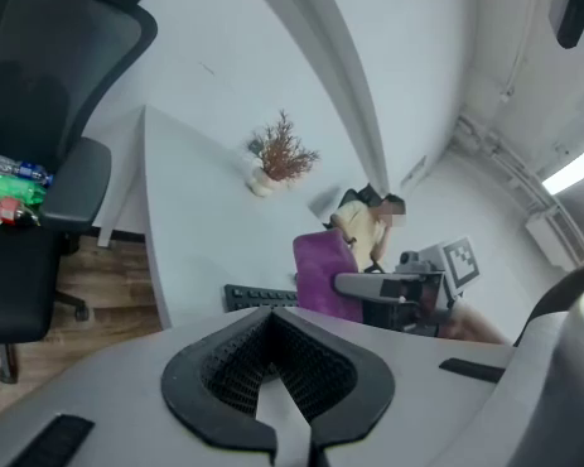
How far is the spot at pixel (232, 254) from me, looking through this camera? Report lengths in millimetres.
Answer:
327
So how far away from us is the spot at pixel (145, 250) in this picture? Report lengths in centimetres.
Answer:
94.1
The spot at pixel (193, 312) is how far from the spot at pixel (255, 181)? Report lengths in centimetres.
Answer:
52.1
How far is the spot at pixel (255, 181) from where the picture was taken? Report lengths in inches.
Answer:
25.1
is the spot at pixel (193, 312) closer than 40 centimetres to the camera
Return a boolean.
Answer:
True
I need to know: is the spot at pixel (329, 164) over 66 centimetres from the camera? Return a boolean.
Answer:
True
